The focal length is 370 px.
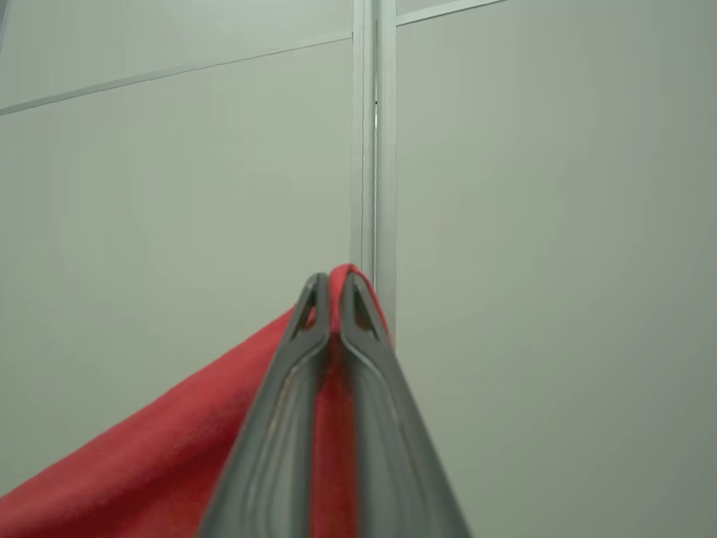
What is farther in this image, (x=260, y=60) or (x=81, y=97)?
(x=81, y=97)

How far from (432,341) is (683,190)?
0.37 metres

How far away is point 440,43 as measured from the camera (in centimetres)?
58.1

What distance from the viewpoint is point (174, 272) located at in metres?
0.67

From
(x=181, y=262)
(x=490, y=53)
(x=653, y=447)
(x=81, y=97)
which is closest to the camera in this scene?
(x=653, y=447)

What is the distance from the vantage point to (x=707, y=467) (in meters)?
0.44

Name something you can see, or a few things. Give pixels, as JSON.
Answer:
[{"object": "garment", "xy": [161, 464]}]

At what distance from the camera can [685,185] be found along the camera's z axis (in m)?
0.47

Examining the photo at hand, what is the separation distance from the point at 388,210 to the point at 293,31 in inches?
15.59

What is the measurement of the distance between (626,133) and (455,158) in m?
0.22

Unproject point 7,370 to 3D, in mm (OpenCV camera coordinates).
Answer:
(-781, 227, 751)

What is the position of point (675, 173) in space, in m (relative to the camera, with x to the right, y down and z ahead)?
(0.404, -0.122, 0.471)

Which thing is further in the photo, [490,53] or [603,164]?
[490,53]

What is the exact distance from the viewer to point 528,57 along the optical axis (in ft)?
1.76

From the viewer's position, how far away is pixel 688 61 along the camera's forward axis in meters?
0.47

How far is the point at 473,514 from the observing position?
1.637 feet

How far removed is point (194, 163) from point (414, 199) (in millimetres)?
431

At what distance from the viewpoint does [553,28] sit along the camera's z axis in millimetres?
531
